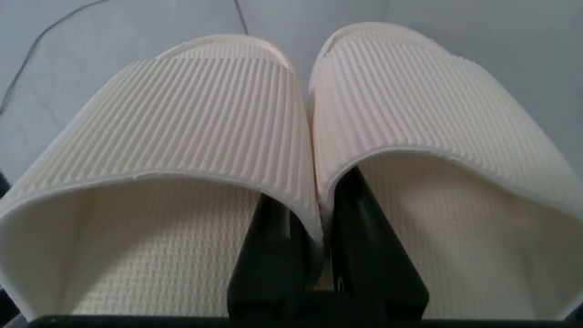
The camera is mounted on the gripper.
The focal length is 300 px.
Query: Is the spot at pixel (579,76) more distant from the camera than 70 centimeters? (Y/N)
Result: N
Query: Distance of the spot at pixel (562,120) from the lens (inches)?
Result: It's roughly 11.6 inches from the lens.
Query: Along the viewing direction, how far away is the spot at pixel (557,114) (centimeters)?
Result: It's about 29.8 centimeters away.
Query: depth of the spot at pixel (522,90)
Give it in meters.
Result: I'd say 0.309 meters.
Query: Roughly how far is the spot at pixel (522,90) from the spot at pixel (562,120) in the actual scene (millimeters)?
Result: The distance is about 47 millimeters.
